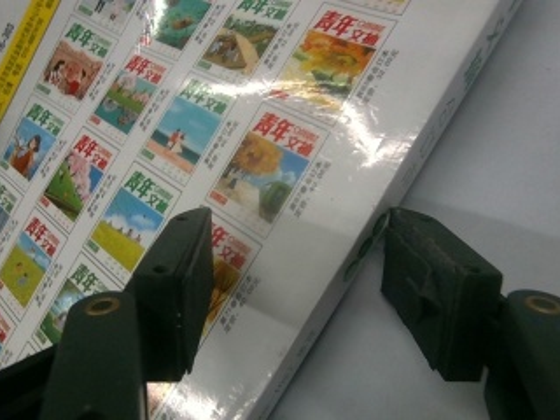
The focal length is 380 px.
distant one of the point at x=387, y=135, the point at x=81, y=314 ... the point at x=387, y=135
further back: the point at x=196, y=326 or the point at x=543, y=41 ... the point at x=543, y=41
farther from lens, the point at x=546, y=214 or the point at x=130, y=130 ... the point at x=130, y=130
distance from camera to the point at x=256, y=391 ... 8.9 centimetres
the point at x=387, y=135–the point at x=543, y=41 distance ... 6.3 centimetres
